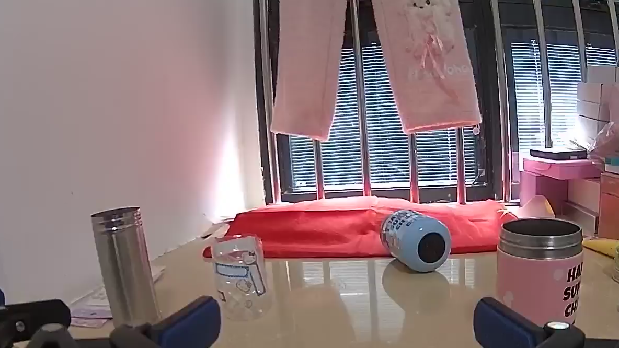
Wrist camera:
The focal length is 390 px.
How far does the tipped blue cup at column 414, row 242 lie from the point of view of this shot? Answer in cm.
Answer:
55 cm
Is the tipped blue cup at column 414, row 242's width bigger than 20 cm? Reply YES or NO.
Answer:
NO
